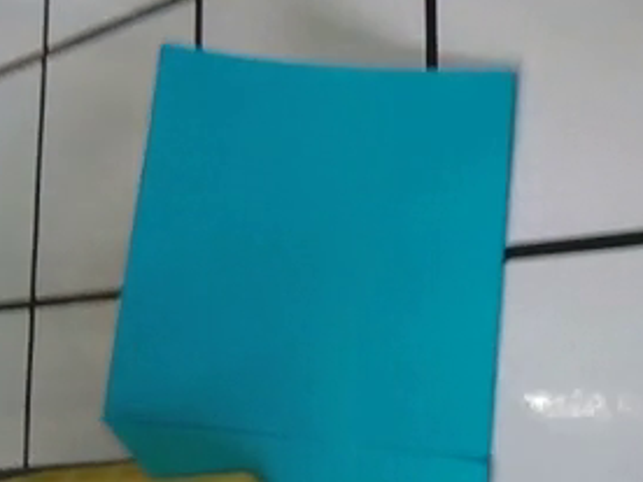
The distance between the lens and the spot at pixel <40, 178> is 15.0 in.
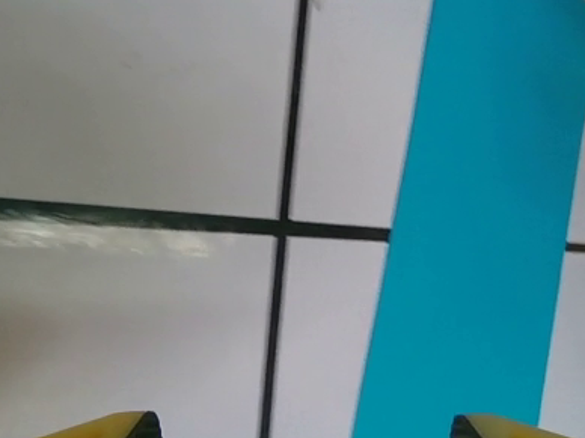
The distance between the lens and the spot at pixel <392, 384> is 6.7 in.
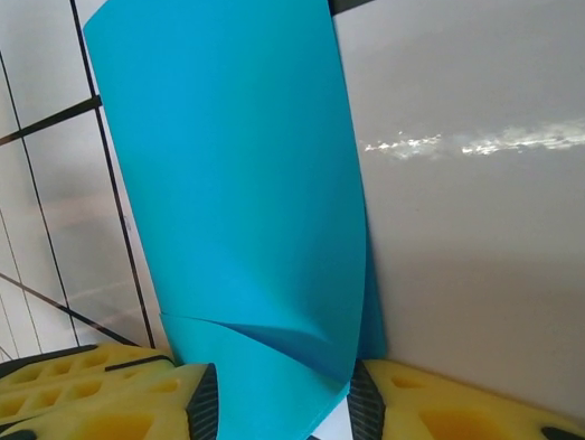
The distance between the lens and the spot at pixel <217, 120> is 4.3 in.
